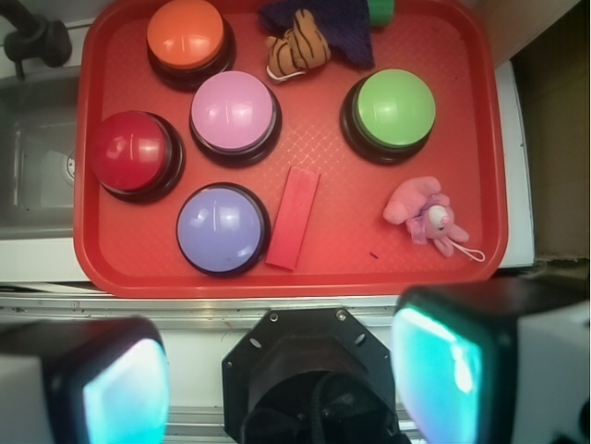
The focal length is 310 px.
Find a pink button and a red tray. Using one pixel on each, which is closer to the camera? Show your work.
Pink button: at (233, 104), depth ≈ 25.9 cm
Red tray: at (355, 253), depth ≈ 29.1 cm
Compare the depths: 25.9 < 29.1
Answer: pink button
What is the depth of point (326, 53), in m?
0.272
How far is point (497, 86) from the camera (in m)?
0.294
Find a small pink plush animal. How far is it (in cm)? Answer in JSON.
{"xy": [417, 203], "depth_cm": 26.2}
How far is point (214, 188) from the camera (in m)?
0.267
